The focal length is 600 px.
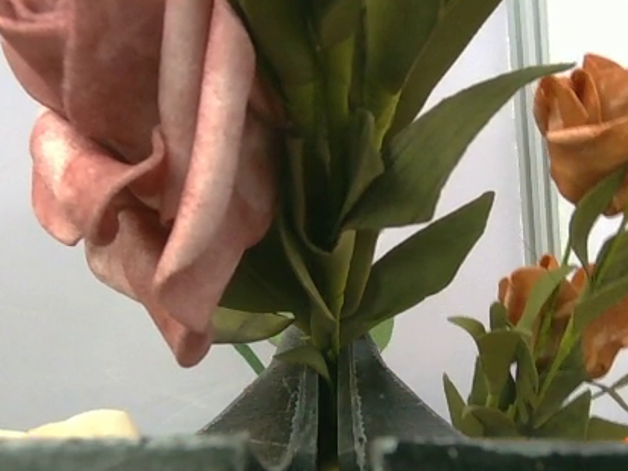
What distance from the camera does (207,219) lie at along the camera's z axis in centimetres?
7.9

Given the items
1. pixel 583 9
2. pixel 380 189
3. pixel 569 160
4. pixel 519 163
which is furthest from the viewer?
pixel 519 163

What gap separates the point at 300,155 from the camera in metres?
0.09

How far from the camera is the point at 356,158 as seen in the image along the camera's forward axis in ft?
0.32

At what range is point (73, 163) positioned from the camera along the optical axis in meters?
0.08

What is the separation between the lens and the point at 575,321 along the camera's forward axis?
169 mm

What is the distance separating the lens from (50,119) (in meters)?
0.09

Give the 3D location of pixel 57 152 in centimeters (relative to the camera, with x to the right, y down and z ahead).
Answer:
(-3.6, -1.2, 8.4)

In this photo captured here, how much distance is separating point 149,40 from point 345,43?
1.10 inches

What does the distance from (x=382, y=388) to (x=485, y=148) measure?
1.977ft

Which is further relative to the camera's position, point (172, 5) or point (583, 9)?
point (583, 9)

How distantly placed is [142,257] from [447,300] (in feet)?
1.98

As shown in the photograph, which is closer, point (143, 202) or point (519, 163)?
point (143, 202)

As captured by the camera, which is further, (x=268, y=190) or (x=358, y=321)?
(x=358, y=321)

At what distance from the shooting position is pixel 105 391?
0.52 meters

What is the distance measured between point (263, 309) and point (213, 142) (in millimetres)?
44

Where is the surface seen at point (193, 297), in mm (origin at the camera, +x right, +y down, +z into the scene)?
(-17, 9, 86)

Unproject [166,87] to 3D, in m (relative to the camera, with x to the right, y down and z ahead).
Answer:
(-0.020, -0.020, 0.081)

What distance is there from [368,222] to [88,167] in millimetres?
44

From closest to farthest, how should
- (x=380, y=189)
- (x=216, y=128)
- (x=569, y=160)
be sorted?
(x=216, y=128) → (x=380, y=189) → (x=569, y=160)

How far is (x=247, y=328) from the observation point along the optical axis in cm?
11.9

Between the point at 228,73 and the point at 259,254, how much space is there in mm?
36

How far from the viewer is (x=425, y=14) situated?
0.09 meters
